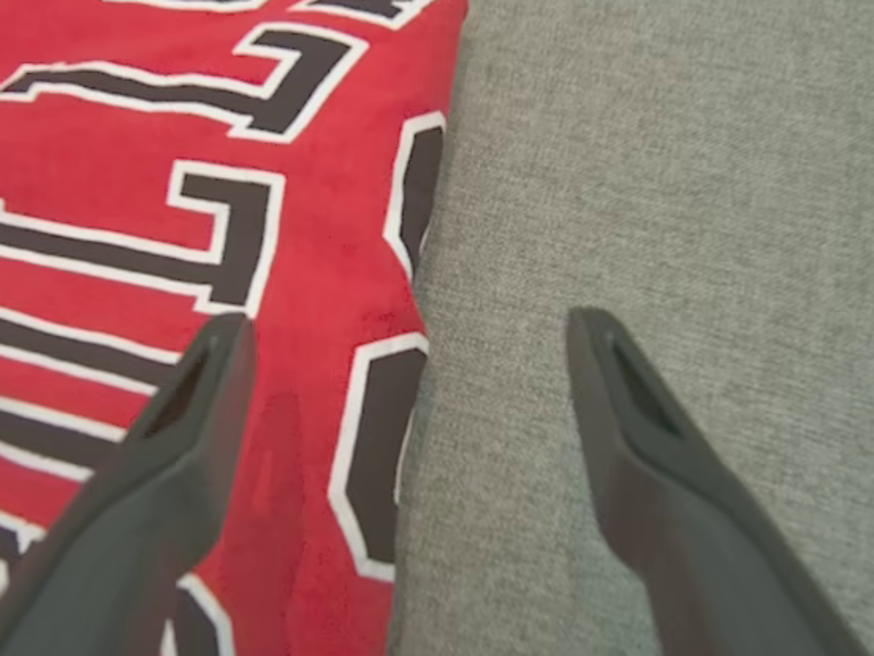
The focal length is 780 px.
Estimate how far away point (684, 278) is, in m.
0.154
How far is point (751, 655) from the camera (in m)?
0.064
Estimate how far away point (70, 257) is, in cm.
13.5
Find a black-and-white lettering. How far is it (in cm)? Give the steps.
Position in the image: (388, 363)
Edge pixels: (355, 565), (390, 338)
Size in the image = √((390 - 355)² + (565 - 338)²) = 230 px
Physical size ≈ 3.5 cm
Distance = focal length × physical size / size in the image = 780 × 3.5 / 230 = 11.9 cm
